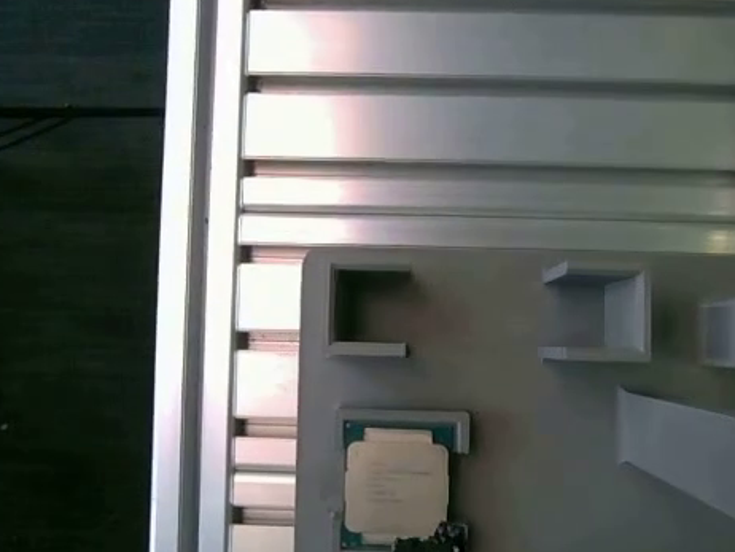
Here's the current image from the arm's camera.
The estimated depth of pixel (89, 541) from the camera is 111.5 cm.
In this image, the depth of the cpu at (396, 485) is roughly 25.8 cm.
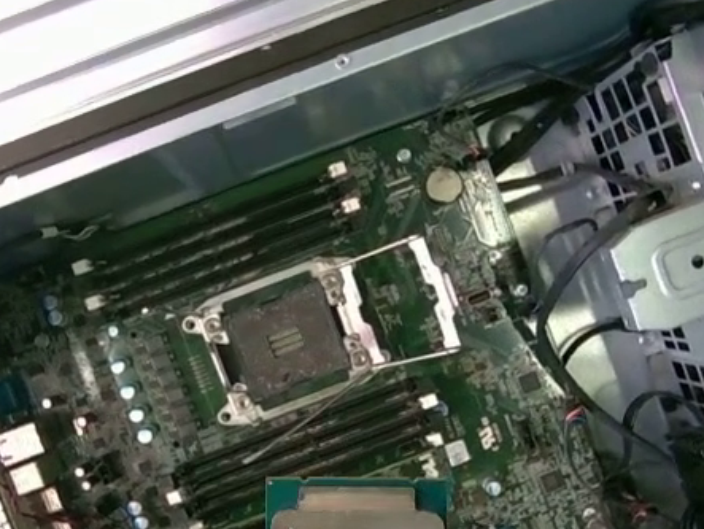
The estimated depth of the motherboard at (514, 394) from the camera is 36.2 cm.
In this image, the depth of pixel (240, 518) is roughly 34.5 cm.
